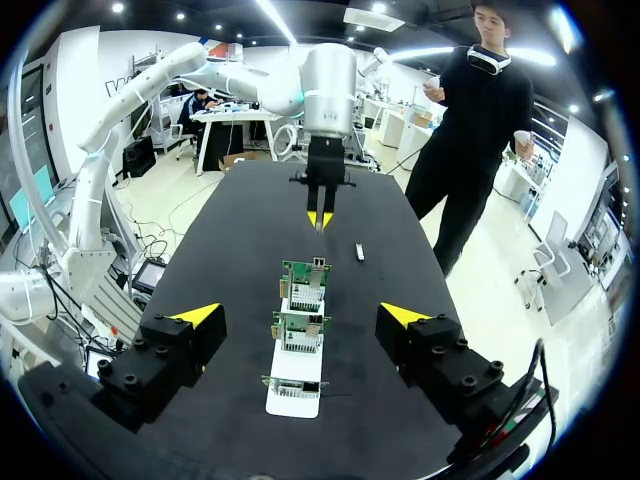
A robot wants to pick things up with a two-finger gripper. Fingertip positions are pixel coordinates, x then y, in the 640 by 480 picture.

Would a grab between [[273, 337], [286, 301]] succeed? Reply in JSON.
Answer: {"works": true}

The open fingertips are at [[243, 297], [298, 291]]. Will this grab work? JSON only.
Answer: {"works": false, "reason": "misses"}

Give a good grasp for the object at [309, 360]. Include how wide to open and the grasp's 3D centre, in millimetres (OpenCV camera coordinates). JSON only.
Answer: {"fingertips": [[265, 321], [334, 330]], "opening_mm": 81, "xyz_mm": [-10, 109, 229]}

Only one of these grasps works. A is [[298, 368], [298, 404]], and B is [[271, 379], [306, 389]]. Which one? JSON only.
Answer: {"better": "A", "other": "too_narrow"}

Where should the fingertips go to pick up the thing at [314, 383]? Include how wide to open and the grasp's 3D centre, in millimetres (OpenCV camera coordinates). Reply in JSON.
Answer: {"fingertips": [[294, 398], [296, 373]], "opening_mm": 36, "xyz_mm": [-16, 192, 216]}

